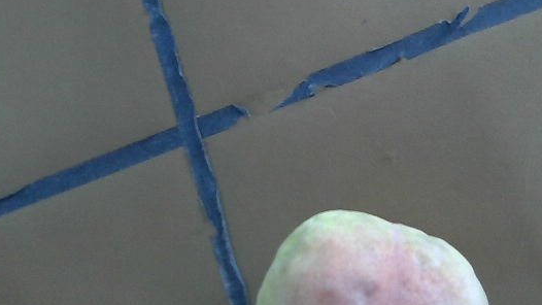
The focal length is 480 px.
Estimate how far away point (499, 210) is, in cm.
19.3
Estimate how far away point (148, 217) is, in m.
0.21
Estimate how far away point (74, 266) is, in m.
0.22
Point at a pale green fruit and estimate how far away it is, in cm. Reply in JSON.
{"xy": [357, 280], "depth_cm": 13.9}
